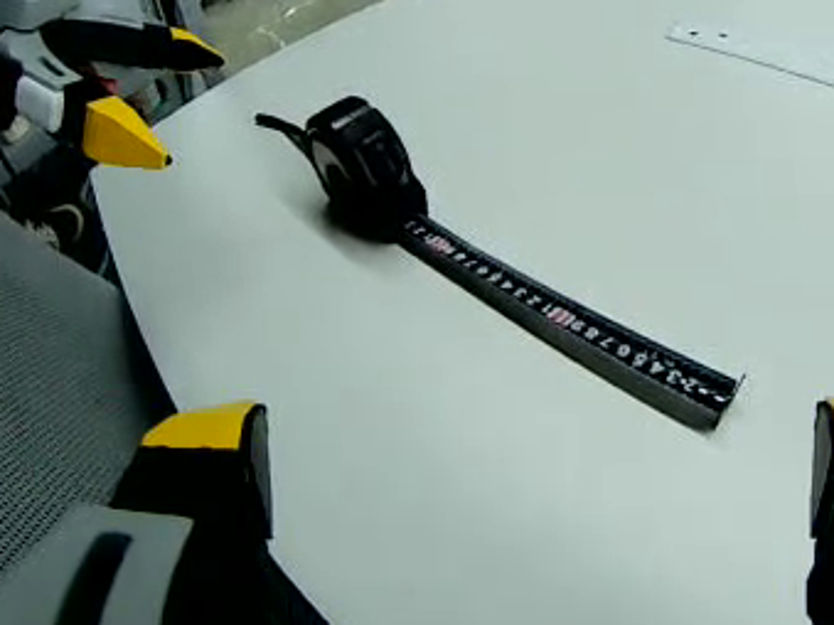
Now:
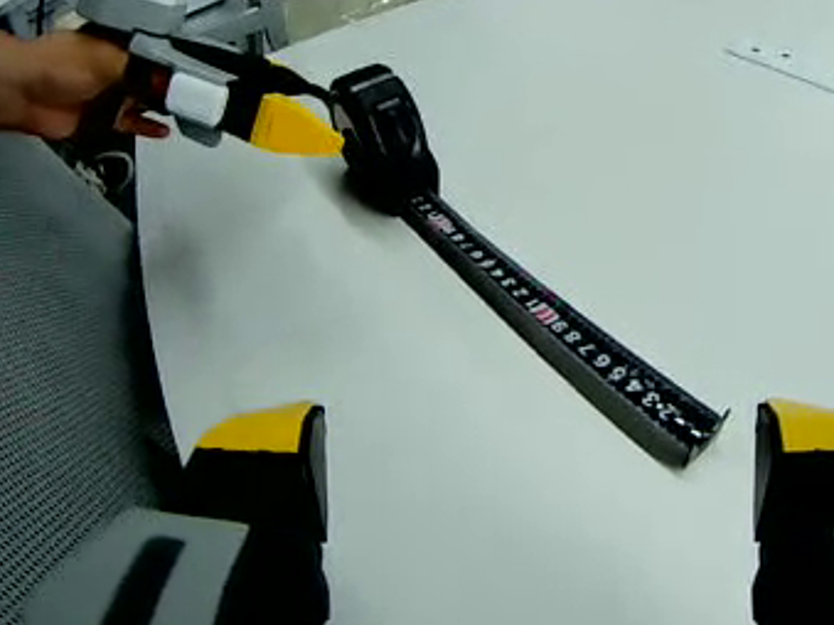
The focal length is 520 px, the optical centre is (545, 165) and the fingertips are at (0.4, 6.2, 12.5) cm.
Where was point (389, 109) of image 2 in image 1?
[375, 142]
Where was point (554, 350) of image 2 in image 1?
[577, 347]
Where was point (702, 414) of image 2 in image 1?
[721, 382]
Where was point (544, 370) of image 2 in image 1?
[569, 365]
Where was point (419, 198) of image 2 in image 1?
[411, 222]
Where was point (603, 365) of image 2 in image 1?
[626, 354]
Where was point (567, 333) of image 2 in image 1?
[585, 331]
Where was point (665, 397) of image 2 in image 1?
[686, 372]
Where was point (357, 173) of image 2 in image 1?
[344, 205]
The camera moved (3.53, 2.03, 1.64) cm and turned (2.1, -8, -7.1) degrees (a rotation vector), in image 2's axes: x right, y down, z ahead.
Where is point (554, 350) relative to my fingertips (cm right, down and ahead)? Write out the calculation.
Match in image 1: (577, 347)
Lens distortion: small
Corrected for the turn = (577, 347) rotated by (-2.1, 8, 7.1) degrees = (627, 379)
Parallax in x = 627 - 554 = 73 px
Pixels from centre = 627 - 545 = 82 px
Depth = (focal length × move right - pixels from centre × move ahead) / parallax = (520 × 3.53 - 82 × 1.64) / 73 = (1835.6 - 134.48) / 73 = 1701.12 / 73 = 23.3 cm
Right of the camera ≈ 0.4 cm
Down from the camera ≈ 8.7 cm
Offset = (right, down, depth) - fingertips = (0.4, 8.7, 23.3) - (0.4, 6.2, 12.5) = (0.0, 2.5, 10.8) cm
Would the fingertips close on that exact spot? no
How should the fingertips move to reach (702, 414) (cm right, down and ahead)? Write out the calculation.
Match in image 1: (721, 382)
Lens distortion: large, but it has little effect on this depth
Corrected for the turn = (721, 382) rotated by (-2.1, 8, 7.1) degrees = (778, 444)
Parallax in x = 778 - 702 = 76 px
Pixels from centre = 778 - 545 = 233 px
Depth = (focal length × move right - pixels from centre × move ahead) / parallax = (520 × 3.53 - 233 × 1.64) / 76 = (1835.6 - 382.12) / 76 = 1453.48 / 76 = 19.1 cm
Right of the camera ≈ 6.5 cm
Down from the camera ≈ 10.3 cm
Offset = (right, down, depth) - fingertips = (6.5, 10.3, 19.1) - (0.4, 6.2, 12.5) = (6.1, 4.1, 6.6) cm
Would the fingertips close on that exact spot? no
